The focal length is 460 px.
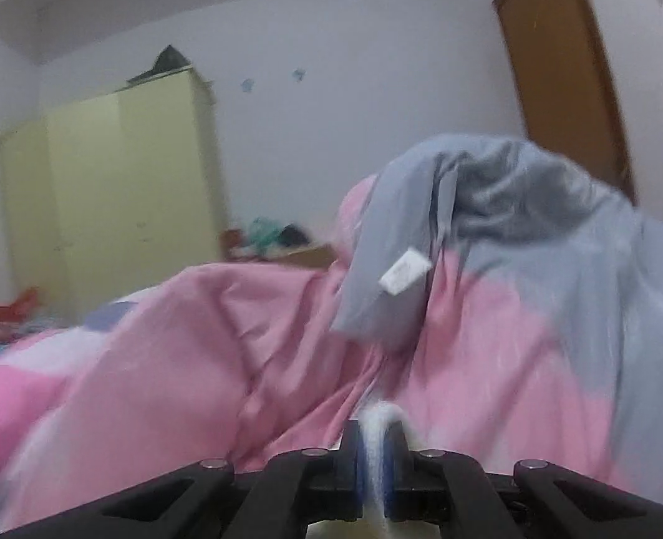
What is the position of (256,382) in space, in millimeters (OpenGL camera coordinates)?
(-62, -91, -371)

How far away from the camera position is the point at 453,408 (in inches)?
11.48

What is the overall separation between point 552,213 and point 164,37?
2.445 meters

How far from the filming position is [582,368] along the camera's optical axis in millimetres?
292

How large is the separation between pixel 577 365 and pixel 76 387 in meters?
0.373

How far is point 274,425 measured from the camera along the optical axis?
0.367 meters

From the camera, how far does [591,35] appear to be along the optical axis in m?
1.472

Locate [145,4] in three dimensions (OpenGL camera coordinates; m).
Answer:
(-1.070, 1.511, -2.185)

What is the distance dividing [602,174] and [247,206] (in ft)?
5.348

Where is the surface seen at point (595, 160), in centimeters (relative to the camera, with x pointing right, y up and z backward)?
(107.3, 48.2, -168.6)

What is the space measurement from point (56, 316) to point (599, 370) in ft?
6.883

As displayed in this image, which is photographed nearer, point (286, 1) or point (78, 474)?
point (78, 474)

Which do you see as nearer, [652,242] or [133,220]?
[652,242]

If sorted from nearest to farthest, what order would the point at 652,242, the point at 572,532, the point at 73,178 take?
the point at 572,532 < the point at 652,242 < the point at 73,178

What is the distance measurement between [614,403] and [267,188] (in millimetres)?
2138

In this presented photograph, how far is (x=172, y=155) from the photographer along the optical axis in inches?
74.53

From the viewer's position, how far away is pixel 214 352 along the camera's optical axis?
14.44 inches

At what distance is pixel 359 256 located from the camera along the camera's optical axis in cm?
36.8

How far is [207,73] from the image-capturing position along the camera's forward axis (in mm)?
2248

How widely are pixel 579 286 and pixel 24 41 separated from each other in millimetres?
2965

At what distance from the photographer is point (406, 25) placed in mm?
2244

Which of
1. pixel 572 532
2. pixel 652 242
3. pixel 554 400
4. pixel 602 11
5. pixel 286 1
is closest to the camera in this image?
pixel 572 532

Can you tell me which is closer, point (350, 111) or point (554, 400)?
point (554, 400)
